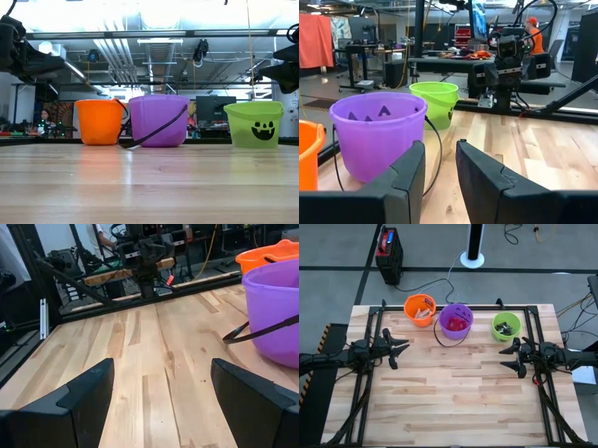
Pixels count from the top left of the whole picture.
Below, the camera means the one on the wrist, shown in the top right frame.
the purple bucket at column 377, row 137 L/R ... Left.
